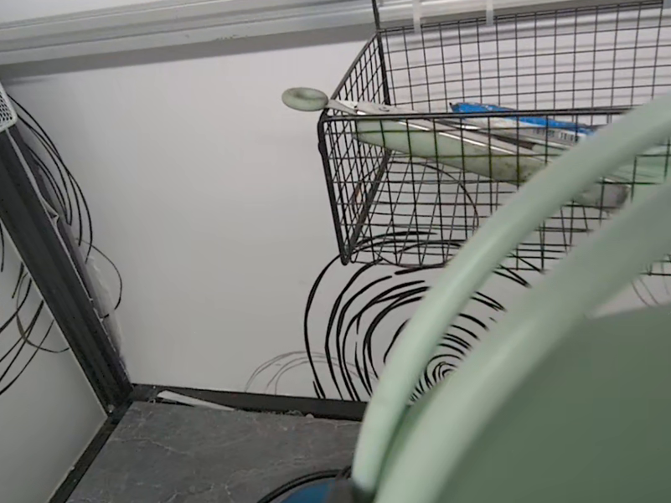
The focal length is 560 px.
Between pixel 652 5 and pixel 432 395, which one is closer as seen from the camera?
pixel 432 395

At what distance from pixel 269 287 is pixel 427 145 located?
39.6 centimetres

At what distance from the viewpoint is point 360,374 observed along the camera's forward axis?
0.664 metres

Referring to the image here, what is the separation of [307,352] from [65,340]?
0.294 meters

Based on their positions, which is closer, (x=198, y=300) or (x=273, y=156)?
(x=273, y=156)

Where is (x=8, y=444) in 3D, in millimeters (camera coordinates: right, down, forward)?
(-345, 187, 648)

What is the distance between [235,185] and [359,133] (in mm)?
318

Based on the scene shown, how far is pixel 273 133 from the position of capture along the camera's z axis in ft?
1.718

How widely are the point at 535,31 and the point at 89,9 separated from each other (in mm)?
373

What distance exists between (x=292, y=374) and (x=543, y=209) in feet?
2.080

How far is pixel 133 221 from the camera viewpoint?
0.648 meters

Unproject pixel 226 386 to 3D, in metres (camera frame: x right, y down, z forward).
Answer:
(-0.133, 0.154, 0.738)

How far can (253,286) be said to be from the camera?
2.119 ft

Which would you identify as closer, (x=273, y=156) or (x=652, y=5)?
(x=652, y=5)

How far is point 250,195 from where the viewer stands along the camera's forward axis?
57.7cm

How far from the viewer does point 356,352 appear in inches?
25.59

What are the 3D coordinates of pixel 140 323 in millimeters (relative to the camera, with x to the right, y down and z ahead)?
(-241, 80, 735)

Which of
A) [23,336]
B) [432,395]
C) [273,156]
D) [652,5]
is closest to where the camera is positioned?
[432,395]

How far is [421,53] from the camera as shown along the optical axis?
0.401 metres

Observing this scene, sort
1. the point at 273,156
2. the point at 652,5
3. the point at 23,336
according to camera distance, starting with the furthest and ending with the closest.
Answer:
the point at 23,336 > the point at 273,156 > the point at 652,5

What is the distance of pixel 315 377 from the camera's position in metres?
0.686

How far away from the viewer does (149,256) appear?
0.669 m

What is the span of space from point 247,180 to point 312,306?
0.155 metres
